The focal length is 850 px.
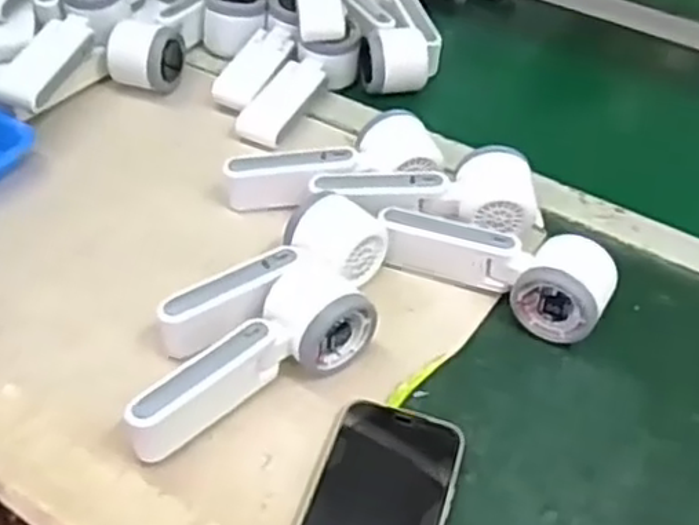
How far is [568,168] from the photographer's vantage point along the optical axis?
6.552 feet

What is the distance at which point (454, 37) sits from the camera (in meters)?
1.03

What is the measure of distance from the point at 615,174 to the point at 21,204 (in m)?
1.54

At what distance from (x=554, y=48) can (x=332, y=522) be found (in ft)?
5.29

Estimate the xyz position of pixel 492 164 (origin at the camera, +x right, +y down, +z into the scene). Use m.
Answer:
(0.110, -0.075, 0.651)

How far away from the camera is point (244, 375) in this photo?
0.53 metres

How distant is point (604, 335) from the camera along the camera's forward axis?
0.59m

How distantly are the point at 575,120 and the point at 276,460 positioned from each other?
1604mm

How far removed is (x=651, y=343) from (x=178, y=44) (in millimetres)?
490

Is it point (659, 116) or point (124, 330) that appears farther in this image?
point (659, 116)

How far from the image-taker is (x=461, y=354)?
0.58m

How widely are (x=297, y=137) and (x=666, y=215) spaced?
1399 millimetres

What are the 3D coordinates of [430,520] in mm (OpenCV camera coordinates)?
(46, 145, 480)

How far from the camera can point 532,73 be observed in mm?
1940

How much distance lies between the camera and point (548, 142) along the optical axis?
2005 mm

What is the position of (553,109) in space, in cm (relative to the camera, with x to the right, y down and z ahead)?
(47.4, -35.5, 197.2)

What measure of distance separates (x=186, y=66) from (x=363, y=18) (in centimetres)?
17.6

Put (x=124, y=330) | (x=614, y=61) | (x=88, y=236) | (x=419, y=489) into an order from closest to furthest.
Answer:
(x=419, y=489)
(x=124, y=330)
(x=88, y=236)
(x=614, y=61)

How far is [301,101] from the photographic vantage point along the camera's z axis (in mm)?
774

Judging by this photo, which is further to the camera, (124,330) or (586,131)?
(586,131)

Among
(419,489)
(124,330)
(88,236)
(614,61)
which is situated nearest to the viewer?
(419,489)

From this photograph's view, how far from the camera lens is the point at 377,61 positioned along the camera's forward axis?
30.87 inches

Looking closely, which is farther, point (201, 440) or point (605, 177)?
point (605, 177)
